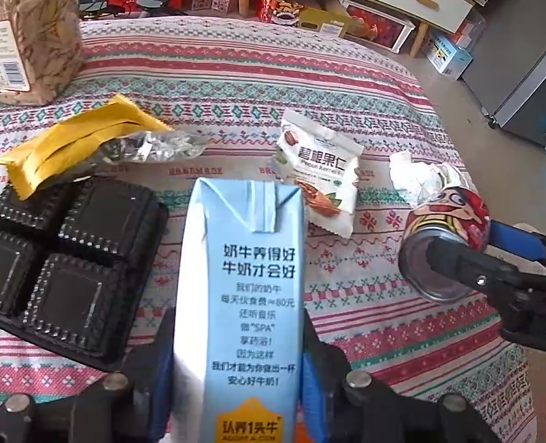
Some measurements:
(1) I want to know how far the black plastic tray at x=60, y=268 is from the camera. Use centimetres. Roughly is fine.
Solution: Approximately 15 centimetres.
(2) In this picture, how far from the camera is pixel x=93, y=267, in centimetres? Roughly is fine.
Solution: About 15 centimetres from the camera.
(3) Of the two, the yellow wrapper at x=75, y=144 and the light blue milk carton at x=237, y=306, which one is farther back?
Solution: It's the yellow wrapper.
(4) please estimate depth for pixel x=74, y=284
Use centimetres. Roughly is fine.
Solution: Approximately 14 centimetres.
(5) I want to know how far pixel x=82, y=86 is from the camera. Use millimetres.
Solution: About 247 millimetres from the camera.
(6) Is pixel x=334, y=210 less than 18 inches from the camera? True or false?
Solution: true
